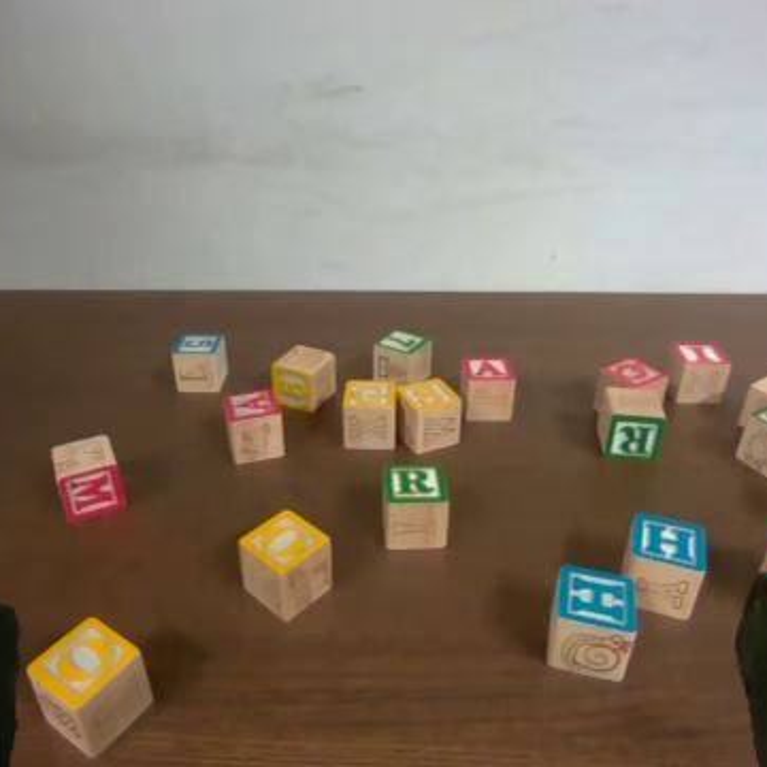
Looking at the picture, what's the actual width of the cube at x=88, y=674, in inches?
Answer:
Approx. 1.6 inches.
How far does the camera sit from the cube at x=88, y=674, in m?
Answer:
Approx. 0.249 metres.
